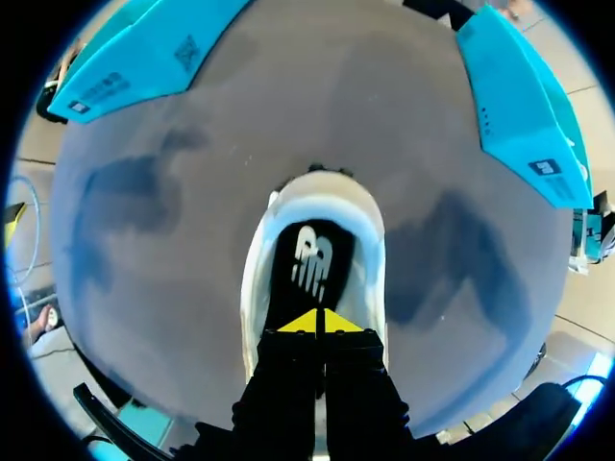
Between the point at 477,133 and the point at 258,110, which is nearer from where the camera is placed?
the point at 258,110

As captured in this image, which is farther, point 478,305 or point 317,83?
point 478,305

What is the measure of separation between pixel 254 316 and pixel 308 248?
64 millimetres

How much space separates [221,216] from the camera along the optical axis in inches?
7.36

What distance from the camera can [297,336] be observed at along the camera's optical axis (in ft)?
0.262

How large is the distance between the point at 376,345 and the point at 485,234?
254 millimetres

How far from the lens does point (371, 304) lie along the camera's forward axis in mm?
112

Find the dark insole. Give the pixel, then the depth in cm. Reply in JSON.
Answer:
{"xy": [308, 260], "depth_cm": 15.2}

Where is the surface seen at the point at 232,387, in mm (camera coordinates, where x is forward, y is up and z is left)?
(208, -216, 127)

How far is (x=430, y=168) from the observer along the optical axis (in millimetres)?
199

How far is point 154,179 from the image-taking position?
6.88 inches

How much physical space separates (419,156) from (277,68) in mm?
197

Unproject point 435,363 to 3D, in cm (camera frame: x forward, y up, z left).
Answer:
(22.8, -19.5, -17.6)

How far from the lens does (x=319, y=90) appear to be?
7.17 inches

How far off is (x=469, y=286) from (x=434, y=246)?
0.094m

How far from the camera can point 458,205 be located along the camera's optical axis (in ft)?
0.676

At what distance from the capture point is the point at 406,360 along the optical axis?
0.221 metres
